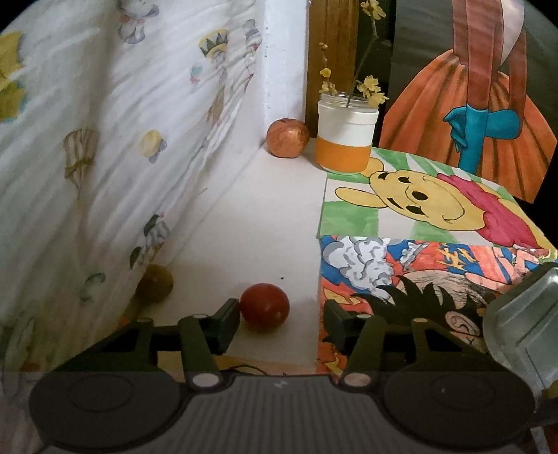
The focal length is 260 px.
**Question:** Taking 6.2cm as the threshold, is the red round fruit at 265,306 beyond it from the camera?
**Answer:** Yes.

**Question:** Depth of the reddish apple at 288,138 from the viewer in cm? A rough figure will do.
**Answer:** 34cm.

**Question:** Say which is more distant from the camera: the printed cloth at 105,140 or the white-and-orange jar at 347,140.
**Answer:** The white-and-orange jar.

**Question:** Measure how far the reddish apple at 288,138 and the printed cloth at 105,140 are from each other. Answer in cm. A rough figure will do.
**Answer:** 29cm.

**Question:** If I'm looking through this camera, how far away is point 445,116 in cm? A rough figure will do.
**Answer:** 49cm.

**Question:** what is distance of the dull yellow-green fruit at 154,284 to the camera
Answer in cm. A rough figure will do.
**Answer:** 16cm.

